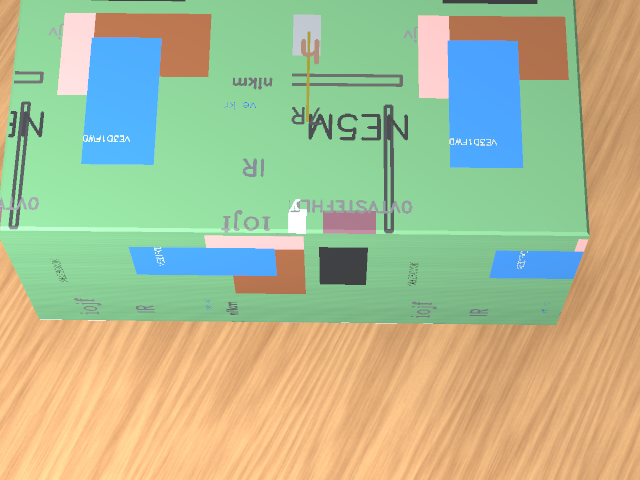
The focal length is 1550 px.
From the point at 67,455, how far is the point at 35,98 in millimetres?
107

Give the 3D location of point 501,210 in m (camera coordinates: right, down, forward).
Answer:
(0.048, -0.008, 0.412)

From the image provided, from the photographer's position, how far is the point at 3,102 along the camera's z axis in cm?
50.5

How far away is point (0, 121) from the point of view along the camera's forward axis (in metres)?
0.50

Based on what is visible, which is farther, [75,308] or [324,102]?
[75,308]

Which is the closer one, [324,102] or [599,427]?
[324,102]

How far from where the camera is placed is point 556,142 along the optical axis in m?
0.42

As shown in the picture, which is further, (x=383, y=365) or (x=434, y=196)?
(x=383, y=365)

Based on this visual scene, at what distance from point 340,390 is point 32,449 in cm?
9.3

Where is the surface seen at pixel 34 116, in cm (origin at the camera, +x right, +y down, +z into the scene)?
(-7.8, -3.4, 42.5)

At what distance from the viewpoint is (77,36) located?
1.426 feet

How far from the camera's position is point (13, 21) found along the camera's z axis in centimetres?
51.7

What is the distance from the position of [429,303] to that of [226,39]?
0.321ft

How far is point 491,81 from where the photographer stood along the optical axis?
428mm

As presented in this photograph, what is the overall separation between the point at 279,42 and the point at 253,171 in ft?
0.13

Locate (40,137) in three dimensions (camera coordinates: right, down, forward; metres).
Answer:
(-0.076, -0.028, 0.422)

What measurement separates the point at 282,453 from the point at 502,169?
10.9 cm

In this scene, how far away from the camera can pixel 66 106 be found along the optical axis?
1.397 feet

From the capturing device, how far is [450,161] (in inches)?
16.46

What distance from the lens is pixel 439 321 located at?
1.541ft

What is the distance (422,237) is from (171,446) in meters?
0.10
